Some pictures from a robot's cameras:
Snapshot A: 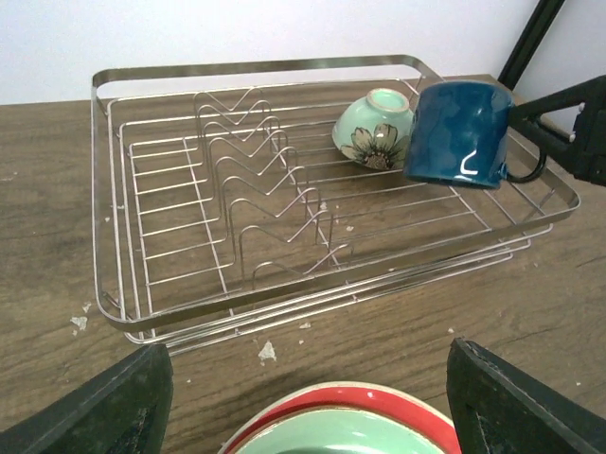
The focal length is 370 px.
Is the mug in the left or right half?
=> right
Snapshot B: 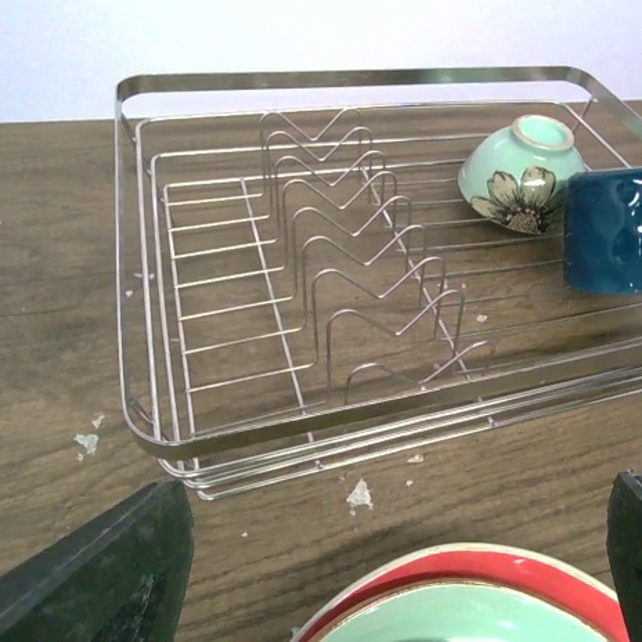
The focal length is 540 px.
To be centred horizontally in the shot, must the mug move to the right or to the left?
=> left
